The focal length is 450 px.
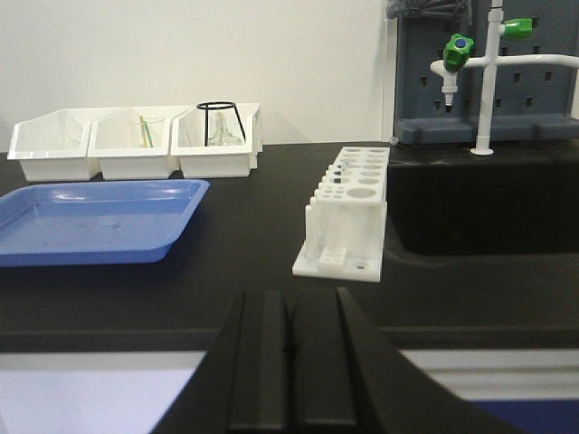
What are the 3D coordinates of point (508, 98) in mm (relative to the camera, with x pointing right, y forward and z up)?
(490, 1002, 236)

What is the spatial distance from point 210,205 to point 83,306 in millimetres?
286

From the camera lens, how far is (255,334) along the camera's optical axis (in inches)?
3.76

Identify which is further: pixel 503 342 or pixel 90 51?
pixel 90 51

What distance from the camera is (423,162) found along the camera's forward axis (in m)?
0.89

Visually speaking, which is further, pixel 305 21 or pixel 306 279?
pixel 305 21

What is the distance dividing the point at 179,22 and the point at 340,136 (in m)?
0.45

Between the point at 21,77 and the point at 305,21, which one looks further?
the point at 21,77

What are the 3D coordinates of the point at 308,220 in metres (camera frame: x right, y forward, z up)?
(0.024, 0.504, -0.018)

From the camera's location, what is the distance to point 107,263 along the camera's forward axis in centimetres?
54.2

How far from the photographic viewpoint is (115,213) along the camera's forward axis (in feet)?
2.30

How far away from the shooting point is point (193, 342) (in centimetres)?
42.7

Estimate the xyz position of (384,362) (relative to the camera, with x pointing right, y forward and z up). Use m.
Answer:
(0.018, 0.084, -0.029)

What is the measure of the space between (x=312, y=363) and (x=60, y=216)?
0.71 metres

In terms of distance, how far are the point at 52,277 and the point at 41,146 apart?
1.626ft

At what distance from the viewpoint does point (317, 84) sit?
3.429ft

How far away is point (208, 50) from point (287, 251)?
65.5 centimetres

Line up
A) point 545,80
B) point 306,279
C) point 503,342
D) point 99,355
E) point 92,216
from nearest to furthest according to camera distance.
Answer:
point 503,342 → point 99,355 → point 306,279 → point 92,216 → point 545,80

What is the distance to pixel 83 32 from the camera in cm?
103.6

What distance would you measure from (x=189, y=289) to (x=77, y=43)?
0.82 metres

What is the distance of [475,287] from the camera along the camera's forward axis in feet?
1.53

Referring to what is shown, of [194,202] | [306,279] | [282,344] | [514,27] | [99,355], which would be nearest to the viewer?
[282,344]

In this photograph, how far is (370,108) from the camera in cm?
105.6
